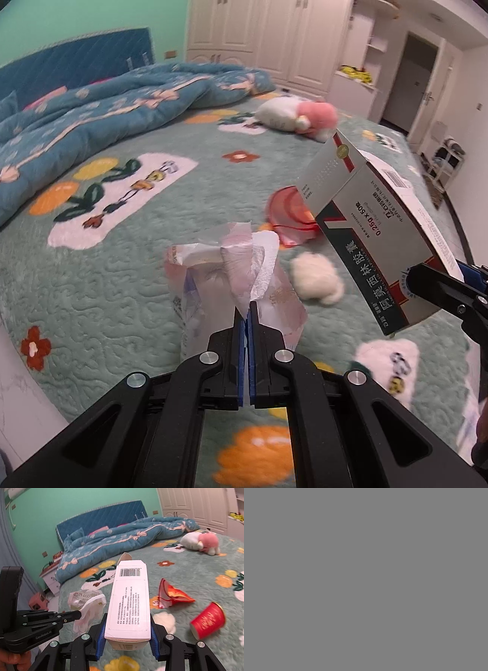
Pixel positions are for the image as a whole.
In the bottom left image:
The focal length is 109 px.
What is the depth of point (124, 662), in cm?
21.7
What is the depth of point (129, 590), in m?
0.13
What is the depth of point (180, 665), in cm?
4.8
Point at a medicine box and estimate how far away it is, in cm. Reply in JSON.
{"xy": [129, 600], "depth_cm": 11.9}
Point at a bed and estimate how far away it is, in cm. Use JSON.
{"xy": [214, 578], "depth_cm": 32.9}
